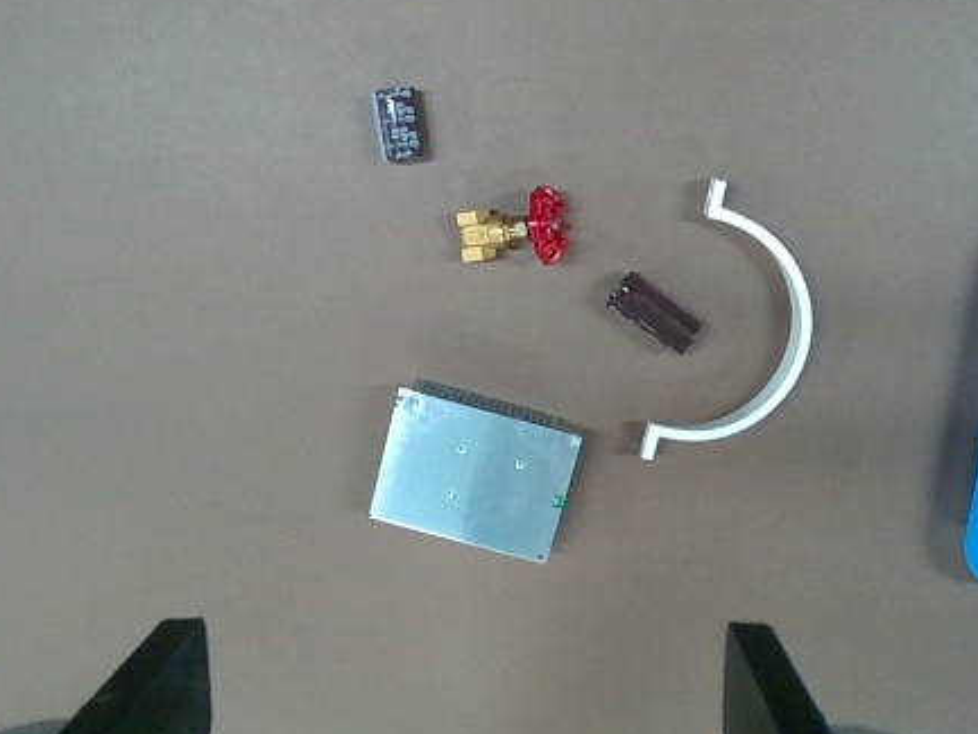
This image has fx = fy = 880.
(1) For the longest reach from an image edge to the white curved clip, should the arm enter from the right or left edge?
Solution: left
(2) Which side of the white curved clip, right or left from the camera's view, is farther from the small dark chip at pixel (395, 103) for a hand to reach in?
Solution: right
(3) Were the photo printed and hung upside down on a wall, which of the small dark chip at pixel (395, 103) or the white curved clip would be seen nearer the floor?
Solution: the small dark chip
(4) Which of the small dark chip at pixel (395, 103) or the white curved clip leaves more empty space between itself and the bottom of the image?
Solution: the small dark chip
